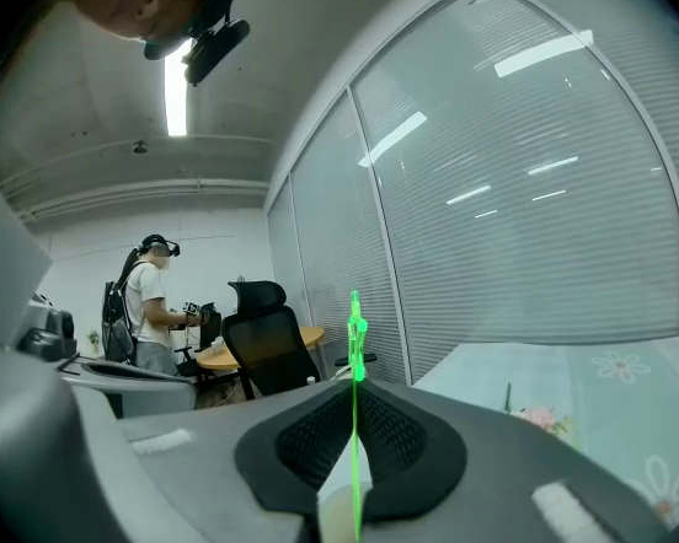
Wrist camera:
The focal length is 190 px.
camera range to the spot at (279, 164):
226 cm
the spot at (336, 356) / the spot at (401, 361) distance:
73 cm
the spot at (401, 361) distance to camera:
89 cm
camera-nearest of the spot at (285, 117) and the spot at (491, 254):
the spot at (491, 254)
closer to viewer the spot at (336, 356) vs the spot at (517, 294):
the spot at (517, 294)
